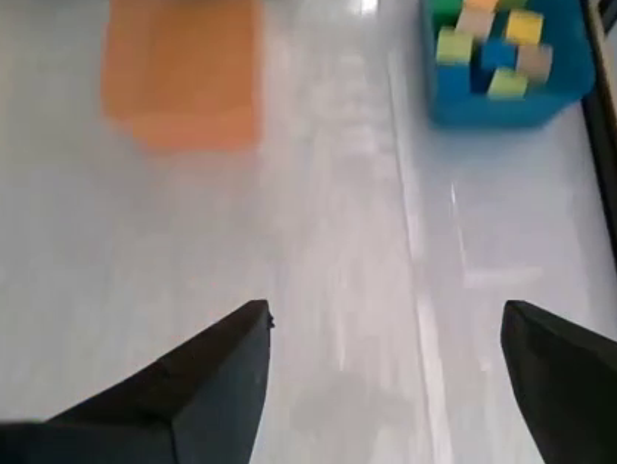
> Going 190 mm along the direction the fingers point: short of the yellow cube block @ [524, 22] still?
yep
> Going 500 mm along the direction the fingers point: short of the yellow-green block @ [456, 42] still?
nope
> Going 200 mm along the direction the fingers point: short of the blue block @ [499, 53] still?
yep
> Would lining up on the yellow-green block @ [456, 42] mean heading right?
yep
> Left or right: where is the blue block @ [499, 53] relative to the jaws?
right
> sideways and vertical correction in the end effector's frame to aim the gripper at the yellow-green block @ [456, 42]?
right: 98 mm, up: 76 mm
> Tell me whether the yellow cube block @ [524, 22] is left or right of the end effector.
right
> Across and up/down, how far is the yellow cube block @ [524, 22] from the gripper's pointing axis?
right: 162 mm, up: 93 mm
